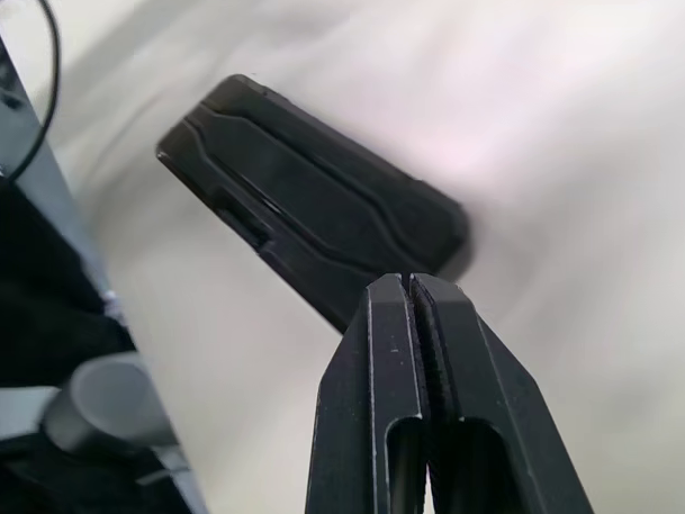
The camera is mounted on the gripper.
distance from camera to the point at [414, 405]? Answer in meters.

0.058 m

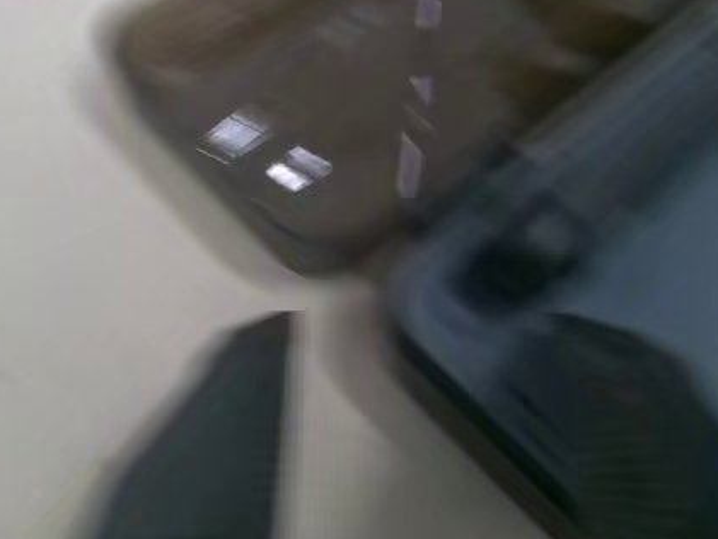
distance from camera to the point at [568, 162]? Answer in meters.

0.120 m

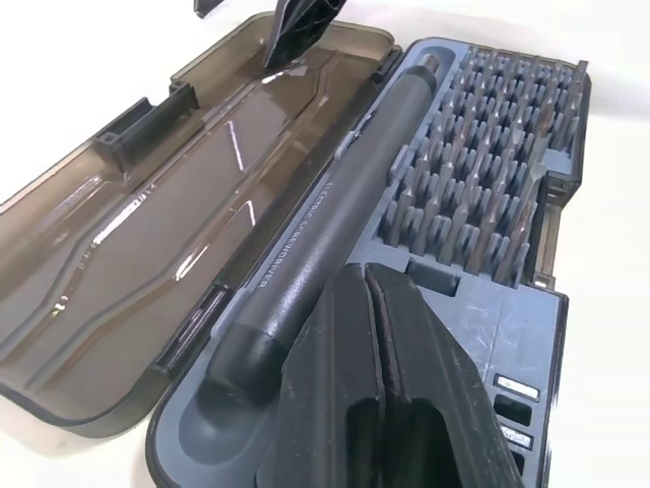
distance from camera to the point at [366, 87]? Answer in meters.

0.154 m

